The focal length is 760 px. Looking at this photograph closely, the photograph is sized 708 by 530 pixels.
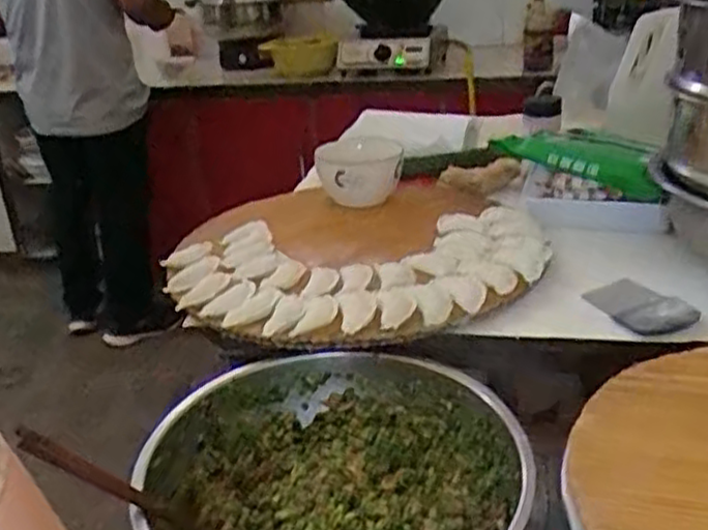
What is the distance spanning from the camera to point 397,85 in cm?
202.7

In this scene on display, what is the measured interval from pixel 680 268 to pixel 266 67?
1.719 m

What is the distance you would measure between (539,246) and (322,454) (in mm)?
333

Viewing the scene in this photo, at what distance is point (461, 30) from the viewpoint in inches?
83.47

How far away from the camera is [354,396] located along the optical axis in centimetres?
74.2

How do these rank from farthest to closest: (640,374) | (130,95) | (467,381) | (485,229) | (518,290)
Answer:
(130,95) → (485,229) → (518,290) → (467,381) → (640,374)

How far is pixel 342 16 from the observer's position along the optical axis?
2.074 metres

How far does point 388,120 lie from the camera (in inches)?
48.80

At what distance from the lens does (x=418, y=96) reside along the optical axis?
1.924 meters

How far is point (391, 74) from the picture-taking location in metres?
2.044

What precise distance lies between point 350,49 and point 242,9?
417 millimetres

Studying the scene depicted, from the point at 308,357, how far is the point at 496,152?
1.616ft

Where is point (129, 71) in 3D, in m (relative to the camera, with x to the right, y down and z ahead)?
(-0.576, -0.496, 1.946)

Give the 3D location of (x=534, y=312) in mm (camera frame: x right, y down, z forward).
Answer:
(177, 46, 744)

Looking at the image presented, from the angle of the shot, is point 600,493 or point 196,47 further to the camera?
point 196,47

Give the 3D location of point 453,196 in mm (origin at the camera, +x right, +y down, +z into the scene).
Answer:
(133, -92, 1008)

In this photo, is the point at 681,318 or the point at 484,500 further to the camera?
the point at 681,318

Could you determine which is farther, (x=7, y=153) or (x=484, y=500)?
(x=7, y=153)

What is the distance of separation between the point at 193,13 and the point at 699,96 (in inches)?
78.99

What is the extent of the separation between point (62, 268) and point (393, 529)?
216.9cm

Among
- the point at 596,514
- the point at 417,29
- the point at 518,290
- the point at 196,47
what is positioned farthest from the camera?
the point at 196,47

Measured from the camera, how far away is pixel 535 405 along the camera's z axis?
73.9 cm

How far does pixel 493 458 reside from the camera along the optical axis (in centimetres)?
64.3
